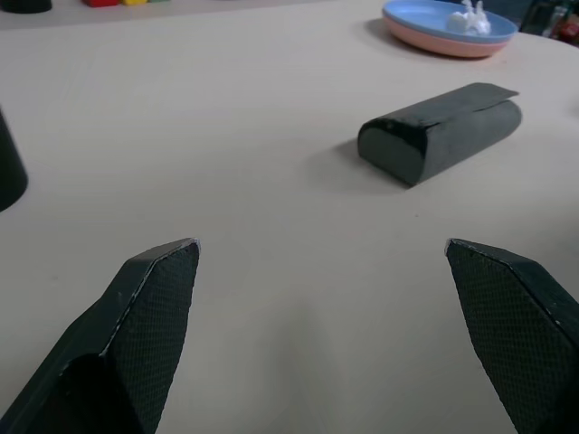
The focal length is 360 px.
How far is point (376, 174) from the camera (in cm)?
26.0
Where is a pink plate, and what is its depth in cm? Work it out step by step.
Pixel: (449, 47)
Edges: (390, 30), (495, 52)
Apparent size = sqrt((495 - 390)^2 + (52 - 30)^2) = 107 px
True size ≈ 14.8 cm
Depth = focal length * true size / apparent size = 360 * 14.8 / 107 = 49.8 cm
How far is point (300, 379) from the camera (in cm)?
14.0
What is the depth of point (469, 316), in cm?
9.0
